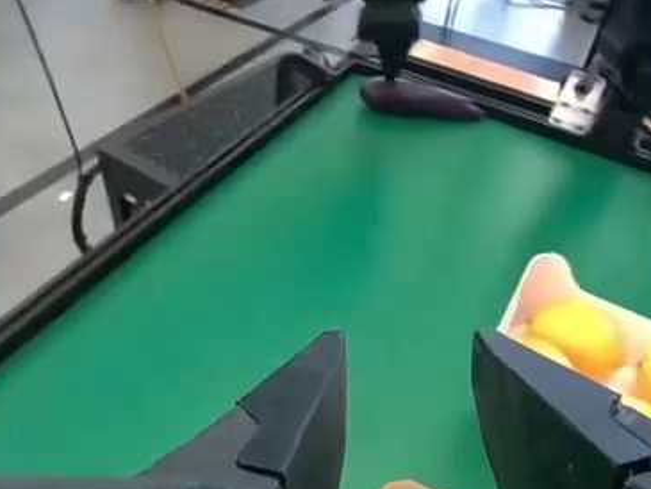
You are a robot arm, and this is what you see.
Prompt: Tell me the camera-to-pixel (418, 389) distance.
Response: 17.6in

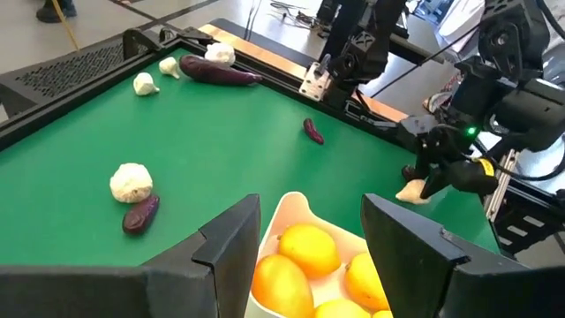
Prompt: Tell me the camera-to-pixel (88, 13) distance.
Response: 92.0in

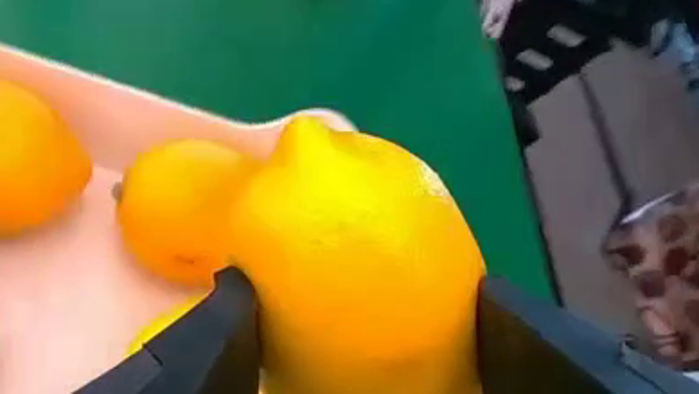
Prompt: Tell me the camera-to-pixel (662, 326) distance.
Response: 74.8in

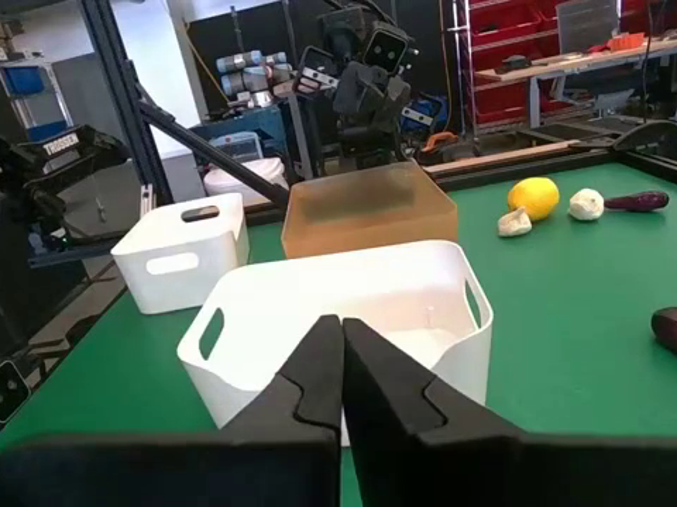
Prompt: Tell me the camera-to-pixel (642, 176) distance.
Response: 25.5in

